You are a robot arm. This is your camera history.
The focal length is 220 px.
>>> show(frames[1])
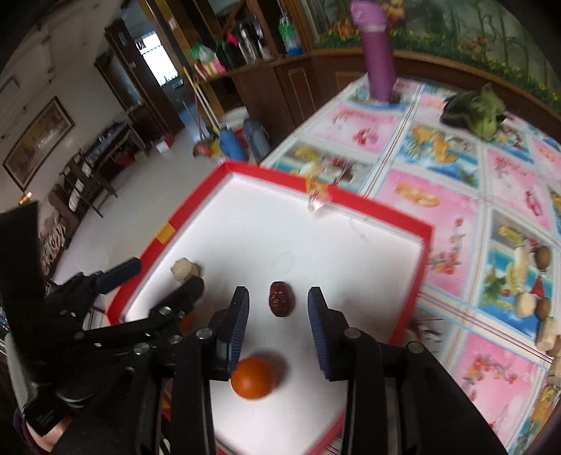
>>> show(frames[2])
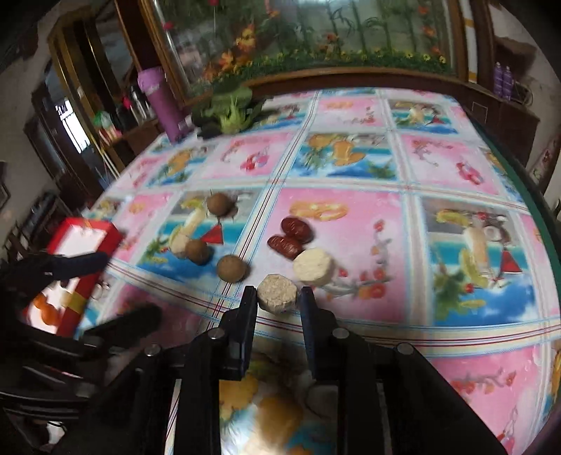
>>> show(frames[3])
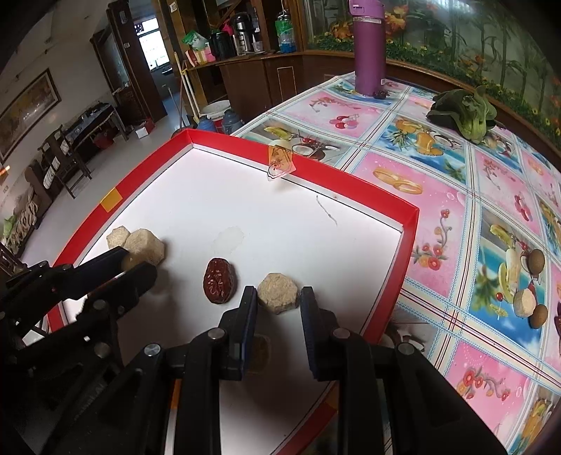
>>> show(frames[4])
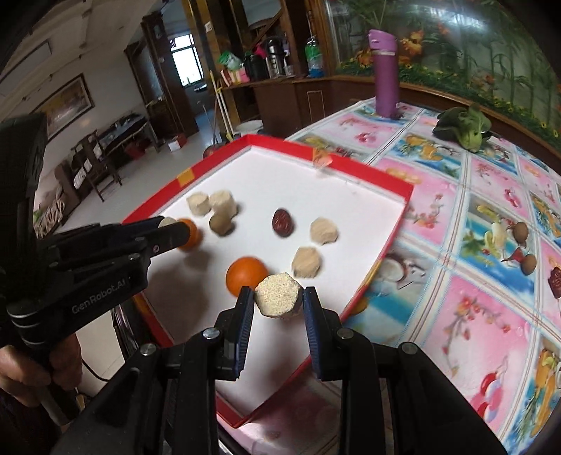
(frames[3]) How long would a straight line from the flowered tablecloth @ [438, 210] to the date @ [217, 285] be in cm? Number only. 18.8
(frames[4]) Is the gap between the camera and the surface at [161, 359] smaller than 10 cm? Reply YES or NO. YES
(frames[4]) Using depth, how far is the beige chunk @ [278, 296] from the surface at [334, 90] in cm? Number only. 145.1
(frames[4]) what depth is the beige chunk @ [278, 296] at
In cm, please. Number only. 11.2
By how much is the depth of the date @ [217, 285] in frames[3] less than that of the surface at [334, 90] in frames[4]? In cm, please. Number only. 100.5
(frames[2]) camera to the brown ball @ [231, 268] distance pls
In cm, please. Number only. 15.4
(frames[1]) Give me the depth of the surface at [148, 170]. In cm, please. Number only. 240.2
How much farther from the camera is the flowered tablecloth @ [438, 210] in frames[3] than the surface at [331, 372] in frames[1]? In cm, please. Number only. 8.8
